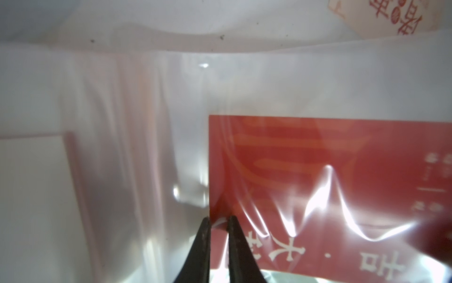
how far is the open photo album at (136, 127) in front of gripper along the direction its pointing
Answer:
0.007 m.
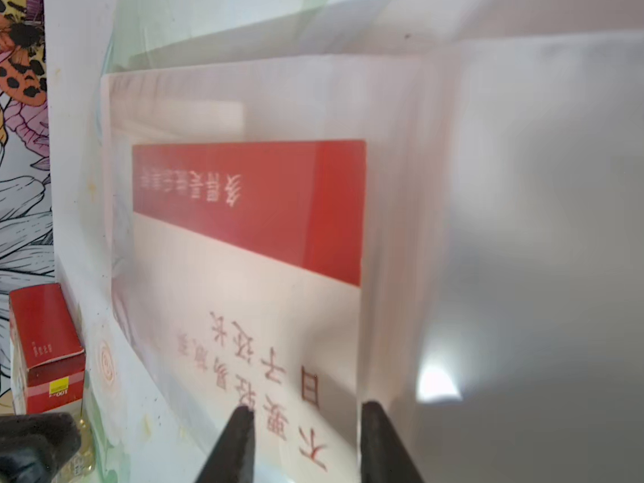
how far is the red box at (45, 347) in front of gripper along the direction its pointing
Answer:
0.189 m.
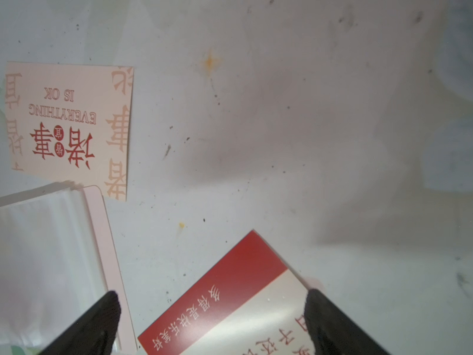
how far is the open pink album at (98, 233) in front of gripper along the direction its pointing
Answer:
0.079 m.
